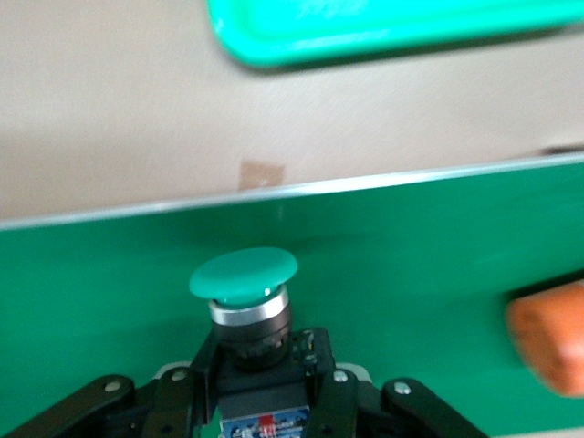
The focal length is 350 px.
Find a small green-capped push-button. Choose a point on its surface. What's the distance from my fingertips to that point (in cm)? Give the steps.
Where the fingertips would meet: at (271, 349), depth ≈ 16.4 cm
Small green-capped push-button: at (240, 278), depth ≈ 12.3 cm
Forward = object depth - fingertip depth = 12.3 - 16.4 = -4.1 cm
Right of the fingertips ≈ -0.8 cm
Down from the fingertips ≈ -4.0 cm
Straight-line distance = √(forward² + right² + down²) = √((-4.1)² + (-0.8)² + (-4.0)²) = 5.8 cm
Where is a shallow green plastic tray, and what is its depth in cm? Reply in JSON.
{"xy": [265, 32], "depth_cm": 21.3}
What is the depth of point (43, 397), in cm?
18.6
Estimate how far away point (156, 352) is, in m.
0.182
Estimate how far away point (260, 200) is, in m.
0.167
